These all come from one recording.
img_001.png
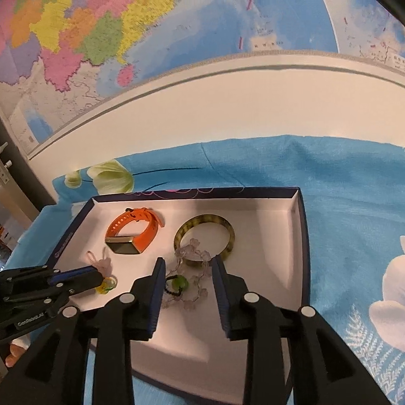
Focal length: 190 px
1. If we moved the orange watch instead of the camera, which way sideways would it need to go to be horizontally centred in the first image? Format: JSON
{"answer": "right"}
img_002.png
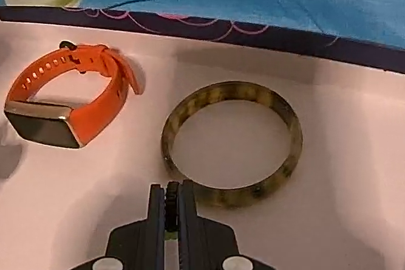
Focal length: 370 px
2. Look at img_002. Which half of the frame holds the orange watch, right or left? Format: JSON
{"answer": "left"}
